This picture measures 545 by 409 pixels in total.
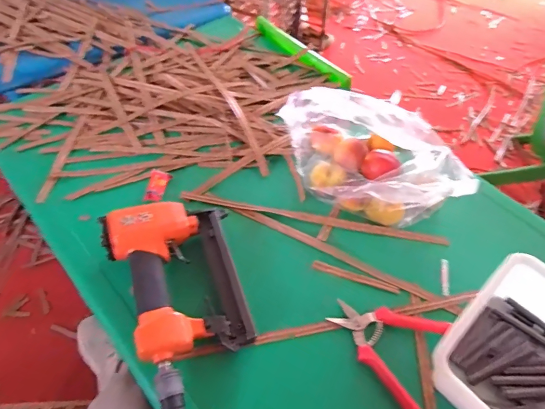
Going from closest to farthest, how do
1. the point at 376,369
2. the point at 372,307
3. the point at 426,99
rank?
the point at 376,369 → the point at 372,307 → the point at 426,99

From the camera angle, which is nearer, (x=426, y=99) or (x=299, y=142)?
(x=299, y=142)

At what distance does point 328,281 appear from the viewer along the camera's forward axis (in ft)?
1.647

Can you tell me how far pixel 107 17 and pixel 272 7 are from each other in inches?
26.17

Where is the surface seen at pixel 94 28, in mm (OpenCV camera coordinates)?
(-366, -362, 768)

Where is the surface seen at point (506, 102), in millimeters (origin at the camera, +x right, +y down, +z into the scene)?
(949, -415, 1516)

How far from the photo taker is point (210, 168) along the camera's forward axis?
600mm

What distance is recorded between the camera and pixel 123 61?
0.736 meters

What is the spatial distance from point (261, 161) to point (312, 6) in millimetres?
1499

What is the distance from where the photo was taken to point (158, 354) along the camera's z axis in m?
0.409

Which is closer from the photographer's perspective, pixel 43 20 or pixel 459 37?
pixel 43 20

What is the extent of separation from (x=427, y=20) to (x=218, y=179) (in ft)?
5.756

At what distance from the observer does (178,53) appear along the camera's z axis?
76.2cm

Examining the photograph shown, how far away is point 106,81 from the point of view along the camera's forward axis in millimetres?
680

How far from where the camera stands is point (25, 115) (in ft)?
2.123

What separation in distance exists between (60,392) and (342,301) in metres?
0.790

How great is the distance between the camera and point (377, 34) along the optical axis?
1772mm

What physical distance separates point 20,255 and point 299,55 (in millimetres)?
881

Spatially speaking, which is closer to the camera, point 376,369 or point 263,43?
point 376,369

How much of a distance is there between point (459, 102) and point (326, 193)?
1245 mm

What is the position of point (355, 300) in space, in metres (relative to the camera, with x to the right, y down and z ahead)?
(0.108, 0.125, 0.486)

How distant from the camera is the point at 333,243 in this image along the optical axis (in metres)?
0.532

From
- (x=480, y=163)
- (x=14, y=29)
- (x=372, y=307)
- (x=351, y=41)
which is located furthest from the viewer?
(x=351, y=41)
